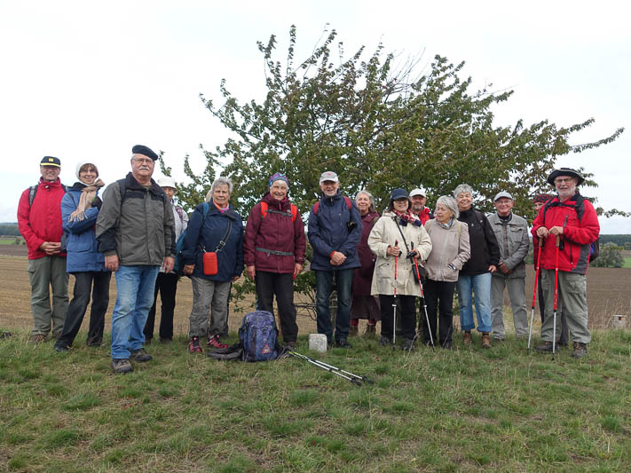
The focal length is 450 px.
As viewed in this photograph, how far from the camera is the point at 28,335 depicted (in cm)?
644

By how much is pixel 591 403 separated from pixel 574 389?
354mm

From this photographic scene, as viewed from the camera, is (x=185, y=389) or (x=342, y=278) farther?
(x=342, y=278)

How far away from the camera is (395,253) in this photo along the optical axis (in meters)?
6.20

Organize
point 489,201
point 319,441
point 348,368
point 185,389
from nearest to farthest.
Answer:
1. point 319,441
2. point 185,389
3. point 348,368
4. point 489,201

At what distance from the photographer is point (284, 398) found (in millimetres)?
4323

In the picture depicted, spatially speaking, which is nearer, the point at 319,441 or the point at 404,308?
the point at 319,441

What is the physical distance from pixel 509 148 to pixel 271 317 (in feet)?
21.2

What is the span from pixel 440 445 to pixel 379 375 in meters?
1.65

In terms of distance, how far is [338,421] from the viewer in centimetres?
387

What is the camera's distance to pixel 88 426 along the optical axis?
11.9ft

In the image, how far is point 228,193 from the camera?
243 inches

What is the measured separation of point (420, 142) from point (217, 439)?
6778mm

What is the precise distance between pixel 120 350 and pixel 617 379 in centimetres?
570

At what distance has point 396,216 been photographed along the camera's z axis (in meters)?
6.45

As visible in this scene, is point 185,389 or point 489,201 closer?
point 185,389

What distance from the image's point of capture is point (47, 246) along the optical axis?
5839 millimetres

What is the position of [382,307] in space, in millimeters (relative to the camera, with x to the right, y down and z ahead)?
(958, 1022, 6562)

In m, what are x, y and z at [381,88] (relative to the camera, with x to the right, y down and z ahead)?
(1.41, -3.18, 9.77)

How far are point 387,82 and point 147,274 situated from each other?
24.2 ft

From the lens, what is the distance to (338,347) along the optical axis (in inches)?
252

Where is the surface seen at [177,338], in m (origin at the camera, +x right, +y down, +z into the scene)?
(-2.11, 1.56, 6.94)

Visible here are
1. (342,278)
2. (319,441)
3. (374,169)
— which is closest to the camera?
(319,441)
